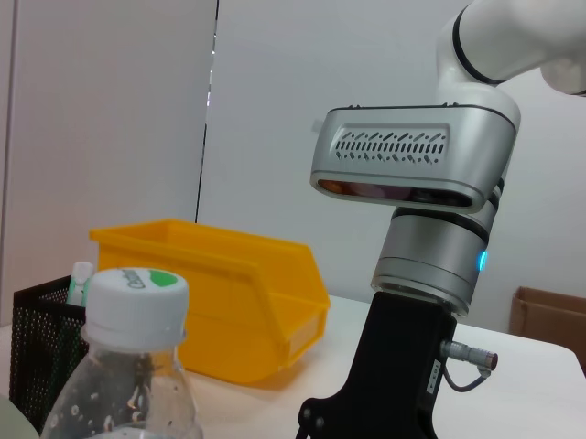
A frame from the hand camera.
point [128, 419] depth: 17 cm
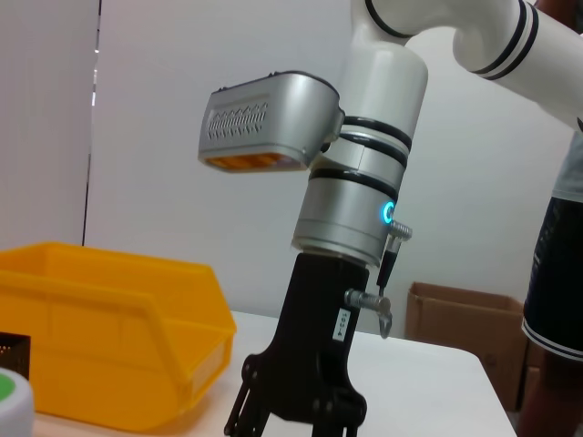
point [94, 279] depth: 58 cm
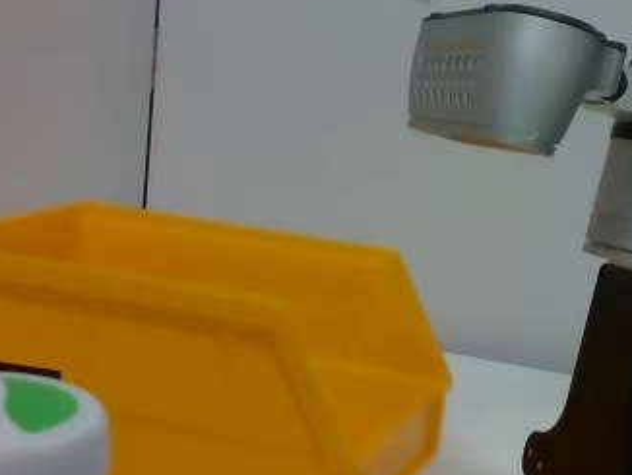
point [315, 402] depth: 46 cm
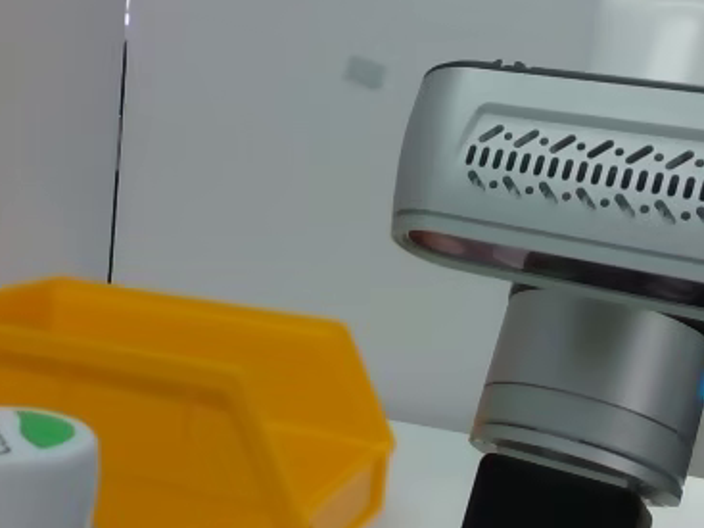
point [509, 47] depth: 88 cm
